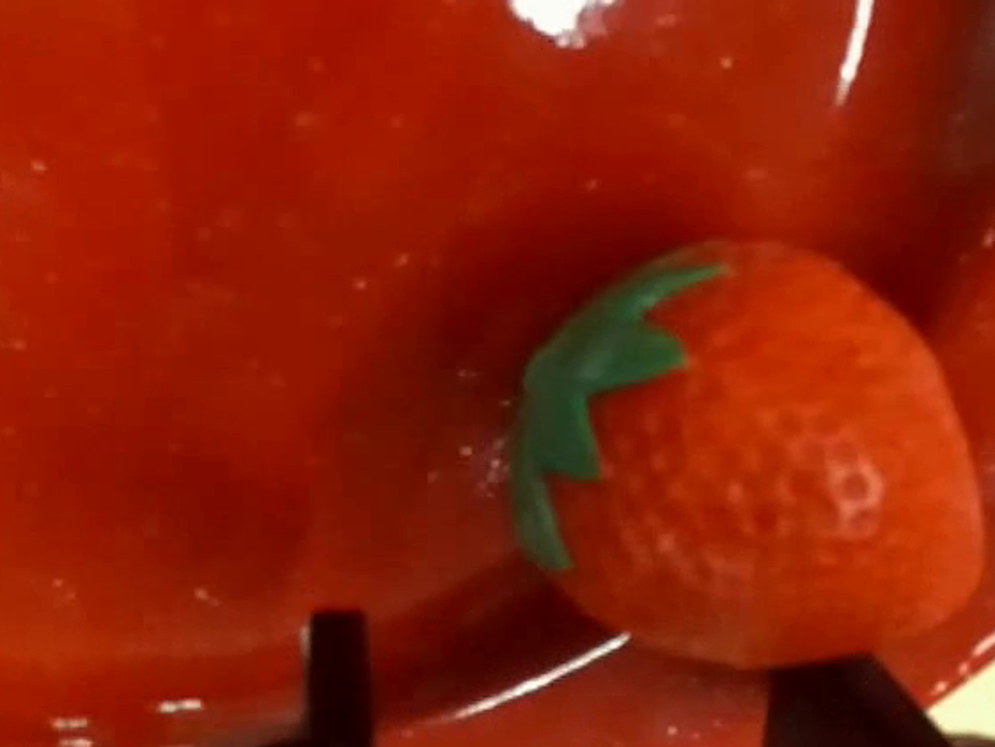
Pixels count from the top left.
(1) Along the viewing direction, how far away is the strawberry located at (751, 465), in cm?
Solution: 12.5
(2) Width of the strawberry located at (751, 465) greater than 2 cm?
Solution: Yep.
